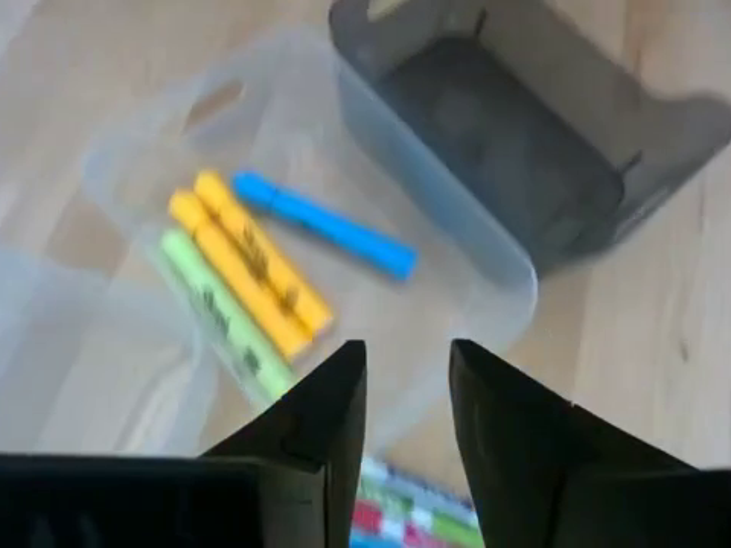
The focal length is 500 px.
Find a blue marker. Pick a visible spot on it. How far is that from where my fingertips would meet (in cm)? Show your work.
Where the fingertips would meet: at (399, 364), depth ≈ 11.0 cm
Blue marker: at (325, 224), depth ≈ 29.5 cm
Ahead = object depth − fingertip depth = 29.5 − 11.0 = 18.5 cm
Right of the fingertips ≈ -2.7 cm
Down from the fingertips ≈ -5.1 cm
Total distance = √(ahead² + right² + down²) = √(18.5² + (-2.7)² + (-5.1)²) = 19.4 cm
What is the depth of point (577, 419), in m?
0.069
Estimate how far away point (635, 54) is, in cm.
36.9
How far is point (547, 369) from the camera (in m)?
0.293
